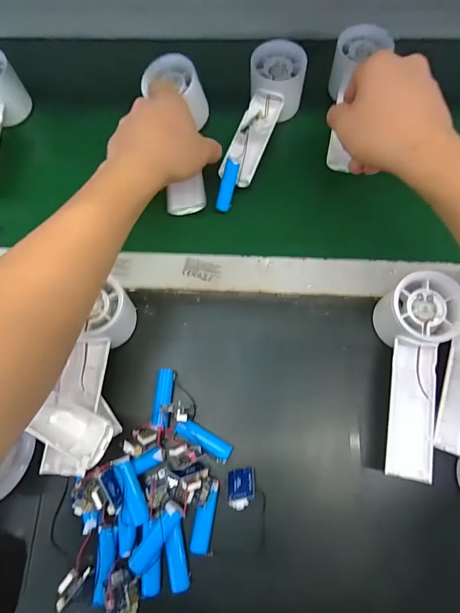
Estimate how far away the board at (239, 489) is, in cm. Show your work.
Edges: (240, 467), (240, 511)
Real span ≈ 3.4 cm
Span in the image = 511 − 467 = 44 px
Focal length ≈ 370 px
Depth = focal length × real span ÷ span in the image = 370 × 3.4 ÷ 44 = 28.6 cm
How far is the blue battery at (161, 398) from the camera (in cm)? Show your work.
Edges: (167, 368), (159, 428)
Real span ≈ 5.2 cm
Span in the image = √((167 − 159)² + (428 − 368)²) = 61 px
Depth = focal length × real span ÷ span in the image = 370 × 5.2 ÷ 61 = 31.5 cm
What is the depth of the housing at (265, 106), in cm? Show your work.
Edges: (286, 40), (244, 188)
Real span ≈ 15.8 cm
Span in the image = √((286 − 244)² + (188 − 40)²) = 154 px
Depth = focal length × real span ÷ span in the image = 370 × 15.8 ÷ 154 = 38.0 cm
